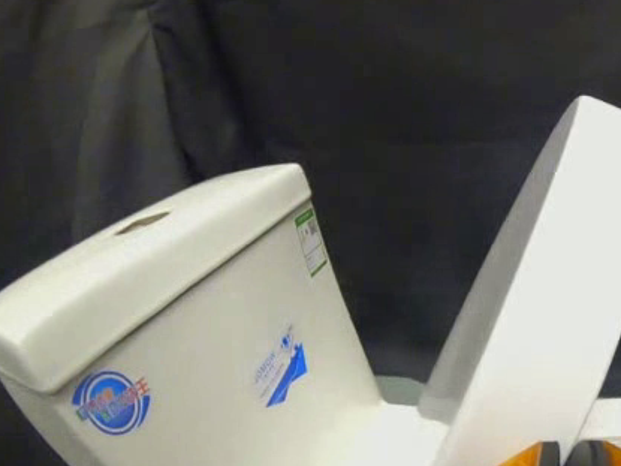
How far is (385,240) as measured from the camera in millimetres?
1256

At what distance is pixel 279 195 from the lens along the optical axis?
0.50 meters

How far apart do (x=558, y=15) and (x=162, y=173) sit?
1.04 metres

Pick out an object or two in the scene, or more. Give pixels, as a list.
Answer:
- white lid (555, 292)

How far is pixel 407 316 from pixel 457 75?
768mm

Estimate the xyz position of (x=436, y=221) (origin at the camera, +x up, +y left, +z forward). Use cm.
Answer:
(3.3, -30.8, 114.8)

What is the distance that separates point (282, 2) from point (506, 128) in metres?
0.66

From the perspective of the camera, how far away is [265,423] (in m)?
0.42

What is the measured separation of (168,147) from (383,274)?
0.73m

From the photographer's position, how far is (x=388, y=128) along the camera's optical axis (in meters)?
1.09

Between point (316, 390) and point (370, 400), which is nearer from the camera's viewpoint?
point (316, 390)

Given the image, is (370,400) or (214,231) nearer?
(214,231)

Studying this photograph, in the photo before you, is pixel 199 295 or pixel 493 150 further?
pixel 493 150

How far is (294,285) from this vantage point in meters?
0.51

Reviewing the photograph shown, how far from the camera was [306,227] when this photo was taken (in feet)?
1.81

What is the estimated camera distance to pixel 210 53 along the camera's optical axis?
1.26 meters

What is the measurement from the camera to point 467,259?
115.8 cm

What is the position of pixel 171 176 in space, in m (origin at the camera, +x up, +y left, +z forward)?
(0.164, 0.400, 1.265)
